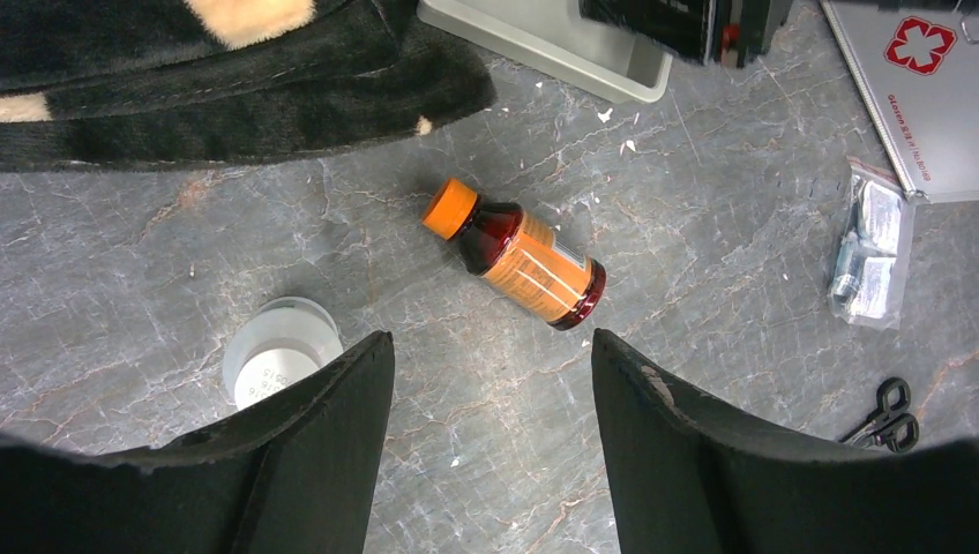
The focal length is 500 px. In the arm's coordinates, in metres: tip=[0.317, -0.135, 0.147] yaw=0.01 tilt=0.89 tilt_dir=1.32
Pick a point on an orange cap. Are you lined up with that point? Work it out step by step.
Orange cap: at (454, 202)
Spot straight below the gripper: (418, 305)
Error right in the image ≈ 0.013 m
Error up in the image ≈ 0.053 m
Image right, in the arm's axes = (cos(yaw), sin(yaw)) = (cos(0.01), sin(0.01)) = (1.000, 0.010)
Image up, in the arm's axes = (-sin(yaw), cos(yaw)) = (-0.010, 1.000)
Move = error right × image right + error up × image up = 0.013 × (1.000, 0.010) + 0.053 × (-0.010, 1.000) = (0.012, 0.053) m
Target = tip + move = (0.317, -0.135) + (0.012, 0.053) = (0.329, -0.082) m
Length of the move = √(0.012² + 0.053²) = 0.054 m
Lined up (within 0.02 m)? 0.054 ≥ 0.02, so no
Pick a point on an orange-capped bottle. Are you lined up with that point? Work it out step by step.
Orange-capped bottle: at (515, 253)
Spot straight below the gripper: (418, 305)
Error right in the image ≈ 0.041 m
Error up in the image ≈ 0.029 m
Image right, in the arm's axes = (cos(yaw), sin(yaw)) = (cos(0.01), sin(0.01)) = (1.000, 0.010)
Image up, in the arm's axes = (-sin(yaw), cos(yaw)) = (-0.010, 1.000)
Move = error right × image right + error up × image up = 0.041 × (1.000, 0.010) + 0.029 × (-0.010, 1.000) = (0.041, 0.029) m
Target = tip + move = (0.317, -0.135) + (0.041, 0.029) = (0.358, -0.106) m
Length of the move = √(0.041² + 0.029²) = 0.050 m
Lined up (within 0.02 m)? 0.050 ≥ 0.02, so no
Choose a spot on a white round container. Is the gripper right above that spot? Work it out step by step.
White round container: at (283, 345)
Spot straight below the gripper: (418, 305)
Error right in the image ≈ -0.061 m
Error up in the image ≈ -0.004 m
Image right, in the arm's axes = (cos(yaw), sin(yaw)) = (cos(0.01), sin(0.01)) = (1.000, 0.010)
Image up, in the arm's axes = (-sin(yaw), cos(yaw)) = (-0.010, 1.000)
Move = error right × image right + error up × image up = -0.061 × (1.000, 0.010) + (-0.004) × (-0.010, 1.000) = (-0.061, -0.005) m
Target = tip + move = (0.317, -0.135) + (-0.061, -0.005) = (0.256, -0.140) m
Length of the move = √((-0.061)² + (-0.005)²) = 0.061 m
Lined up (within 0.02 m)? 0.061 ≥ 0.02, so no
